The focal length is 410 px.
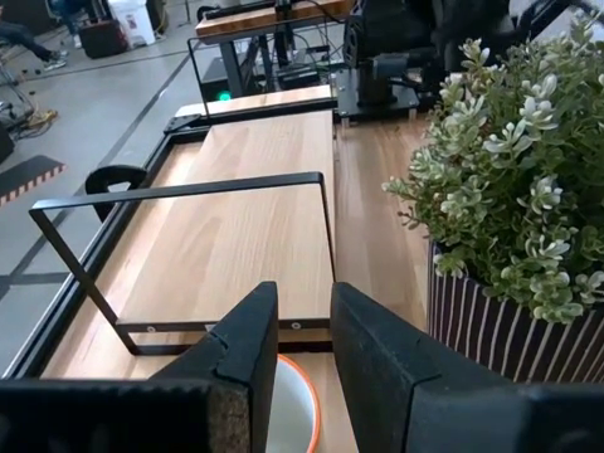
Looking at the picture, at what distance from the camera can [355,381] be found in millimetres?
83

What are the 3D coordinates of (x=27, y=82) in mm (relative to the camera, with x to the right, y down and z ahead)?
(-3384, -1774, 4747)

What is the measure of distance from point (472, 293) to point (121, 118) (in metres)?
3.821

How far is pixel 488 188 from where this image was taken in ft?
0.719

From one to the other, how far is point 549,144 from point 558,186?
3.1 cm

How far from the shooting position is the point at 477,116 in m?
0.223

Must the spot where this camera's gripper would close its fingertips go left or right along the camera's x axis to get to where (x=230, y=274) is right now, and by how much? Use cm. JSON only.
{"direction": "left", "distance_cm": 7.0}

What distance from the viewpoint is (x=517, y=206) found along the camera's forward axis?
21.8cm

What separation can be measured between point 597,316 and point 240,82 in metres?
1.881

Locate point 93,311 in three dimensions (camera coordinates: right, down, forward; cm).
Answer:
(-23.3, 9.5, 43.7)

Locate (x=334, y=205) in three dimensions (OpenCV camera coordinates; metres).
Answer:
(0.040, -0.026, 0.526)

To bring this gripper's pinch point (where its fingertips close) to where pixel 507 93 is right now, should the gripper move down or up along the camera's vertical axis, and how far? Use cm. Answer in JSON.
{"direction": "up", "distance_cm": 9.1}

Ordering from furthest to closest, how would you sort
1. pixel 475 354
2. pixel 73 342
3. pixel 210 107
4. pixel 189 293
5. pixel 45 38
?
pixel 45 38 > pixel 210 107 > pixel 73 342 > pixel 189 293 > pixel 475 354

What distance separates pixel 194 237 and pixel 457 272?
296 millimetres

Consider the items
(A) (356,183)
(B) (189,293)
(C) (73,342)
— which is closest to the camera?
(B) (189,293)

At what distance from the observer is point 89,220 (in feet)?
7.288

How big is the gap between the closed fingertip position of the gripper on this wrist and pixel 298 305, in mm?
239

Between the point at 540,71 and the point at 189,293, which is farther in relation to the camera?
the point at 189,293

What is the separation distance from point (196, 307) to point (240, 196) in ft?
0.566

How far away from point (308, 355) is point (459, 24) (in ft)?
1.092

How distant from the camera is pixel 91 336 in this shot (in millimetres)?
407

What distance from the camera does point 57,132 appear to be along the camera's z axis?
348.0 cm

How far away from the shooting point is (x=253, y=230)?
435mm

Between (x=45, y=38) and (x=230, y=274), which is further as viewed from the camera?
(x=45, y=38)

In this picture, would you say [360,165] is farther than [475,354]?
Yes

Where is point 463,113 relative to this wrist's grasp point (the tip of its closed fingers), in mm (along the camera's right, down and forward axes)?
(84, -80, 115)

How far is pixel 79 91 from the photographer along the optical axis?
438.8 cm
